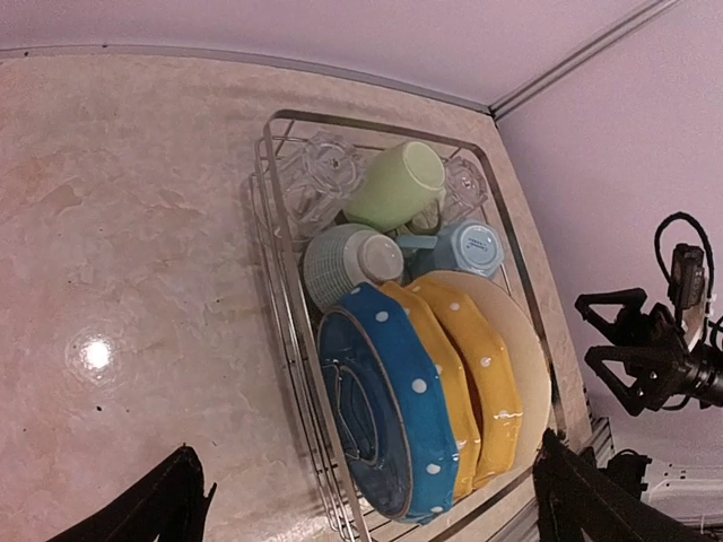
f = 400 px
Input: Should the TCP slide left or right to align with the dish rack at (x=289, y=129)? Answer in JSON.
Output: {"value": "left"}
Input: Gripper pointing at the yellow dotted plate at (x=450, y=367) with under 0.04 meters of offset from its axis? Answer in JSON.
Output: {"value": false}
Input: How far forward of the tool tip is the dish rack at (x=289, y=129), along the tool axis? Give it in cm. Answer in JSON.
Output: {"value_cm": 29.0}
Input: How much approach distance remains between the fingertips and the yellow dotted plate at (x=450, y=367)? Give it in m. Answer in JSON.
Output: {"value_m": 0.123}
